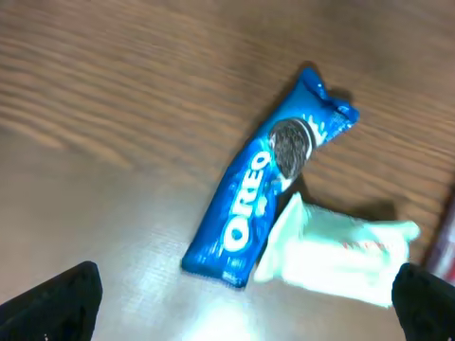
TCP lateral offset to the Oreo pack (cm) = 1.3 to the right
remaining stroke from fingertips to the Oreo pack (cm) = 14.7
